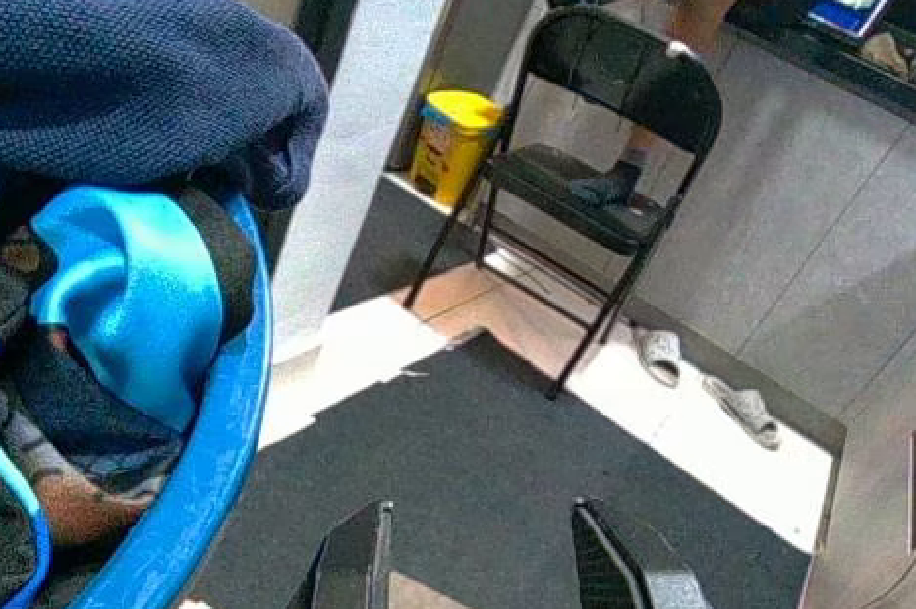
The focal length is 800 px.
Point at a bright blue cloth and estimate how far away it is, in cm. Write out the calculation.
Pixel: (134, 297)
Edge pixels: (50, 204), (209, 363)
Span in pixels = sqrt((209 - 50)^2 + (363 - 204)^2) = 225 px
Physical span ≈ 4.6 cm
Distance from the camera = focal length * physical span / span in pixels = 800 * 4.6 / 225 = 16.4 cm
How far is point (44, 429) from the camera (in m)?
0.16
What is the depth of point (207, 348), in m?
0.18
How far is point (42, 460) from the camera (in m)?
0.15
